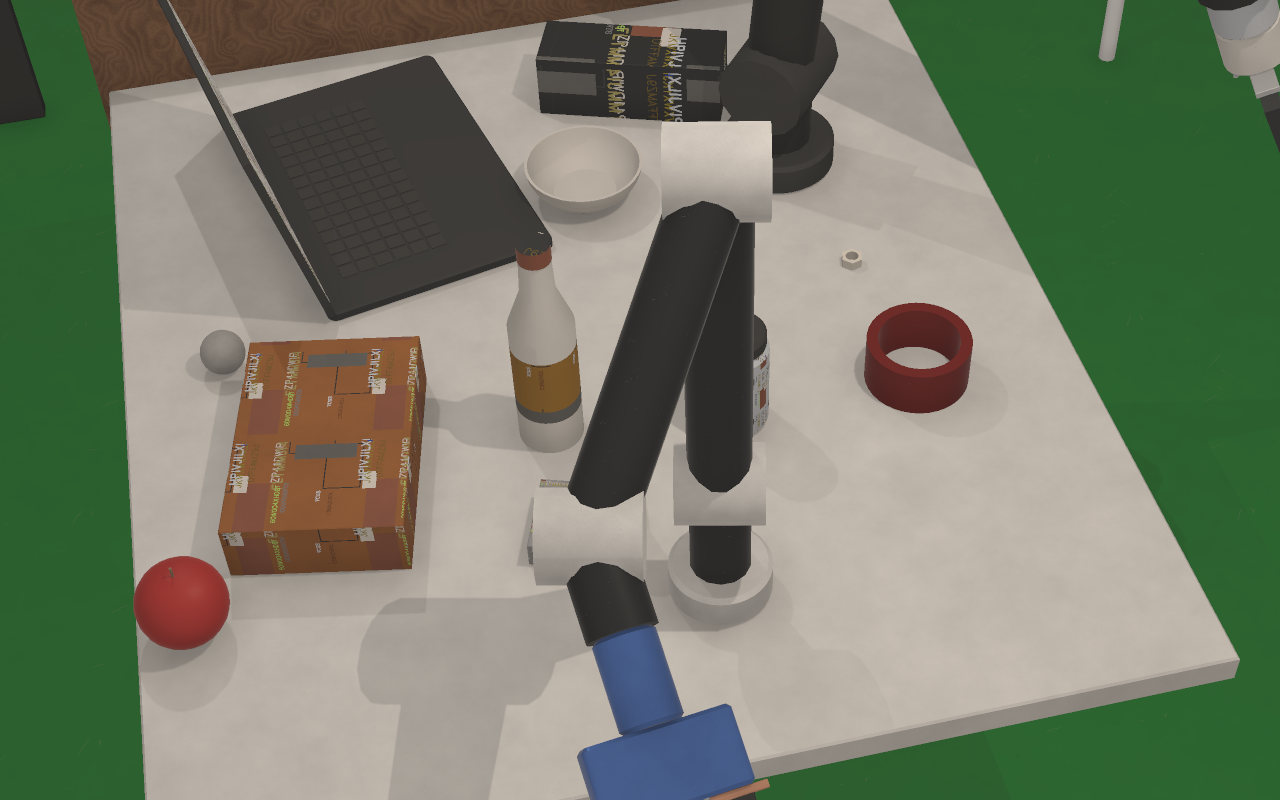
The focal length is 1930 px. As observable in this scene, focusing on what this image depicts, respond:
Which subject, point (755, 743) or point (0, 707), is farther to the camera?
point (0, 707)

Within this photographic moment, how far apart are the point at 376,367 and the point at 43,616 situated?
1.105m

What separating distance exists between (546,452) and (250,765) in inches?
15.71

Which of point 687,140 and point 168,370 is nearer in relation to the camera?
point 687,140

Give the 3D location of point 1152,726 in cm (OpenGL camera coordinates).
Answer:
(65.4, -41.7, -246.9)

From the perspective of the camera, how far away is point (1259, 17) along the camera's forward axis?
1.611 metres

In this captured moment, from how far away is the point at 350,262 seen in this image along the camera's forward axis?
1.941 meters

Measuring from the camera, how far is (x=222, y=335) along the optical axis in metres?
1.832

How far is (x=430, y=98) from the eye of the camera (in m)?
2.118

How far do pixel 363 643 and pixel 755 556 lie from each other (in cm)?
33.9

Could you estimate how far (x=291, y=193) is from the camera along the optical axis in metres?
2.017

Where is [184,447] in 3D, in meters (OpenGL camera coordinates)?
(-0.422, -0.044, -1.793)

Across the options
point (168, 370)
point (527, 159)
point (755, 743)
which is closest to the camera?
point (755, 743)

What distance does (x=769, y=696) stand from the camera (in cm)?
158.1

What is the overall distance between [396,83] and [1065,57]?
1.663 metres

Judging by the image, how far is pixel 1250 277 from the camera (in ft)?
9.926

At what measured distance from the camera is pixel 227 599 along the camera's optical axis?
1.619 metres

